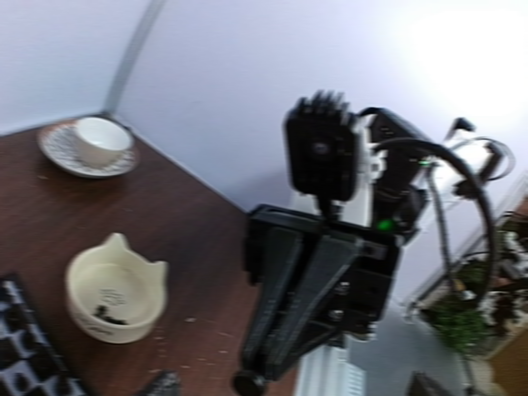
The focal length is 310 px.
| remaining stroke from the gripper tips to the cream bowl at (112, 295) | 8.5 in |
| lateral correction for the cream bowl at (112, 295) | left |
